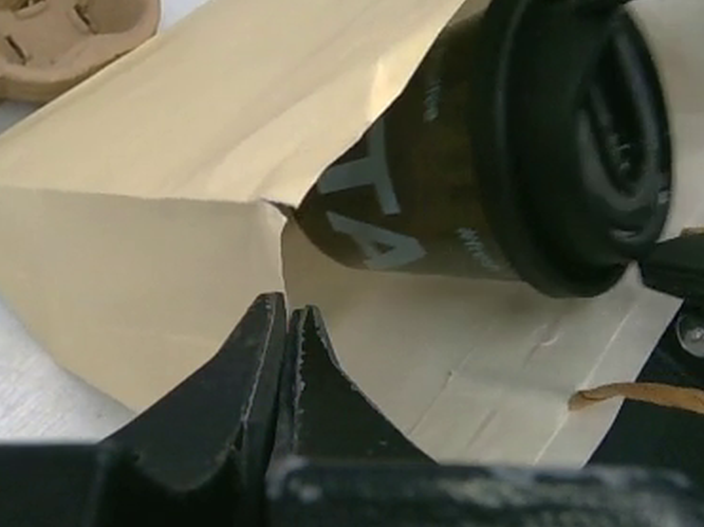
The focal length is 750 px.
Question: Can you measure the takeout coffee at <505, 148> to the surface at <625, 199>? (Unit: inches)
Answer: About 1.4 in apart.

Question: From the camera, how far is the surface at <370, 146>? (Unit: inches)
Answer: 8.6 in.

Question: Need the farther of the surface at <289, 344> and the surface at <625, 199> from the camera.
Answer: The surface at <625, 199>, by depth.

Question: Could you estimate how far the takeout coffee at <505, 148> is from the camera? (Unit: inches)
Answer: Looks like 7.0 in.

Question: Less than 10 in between the lens and the surface at <488, 222>? Yes or no?
Answer: yes

Question: Tell me the distance between the camera and the surface at <600, 124>. (Unit: inches)
Answer: Approximately 7.4 in.

Question: camera to the surface at <621, 137> distance pls
(Unit: inches)
Answer: Roughly 7.8 in from the viewpoint.

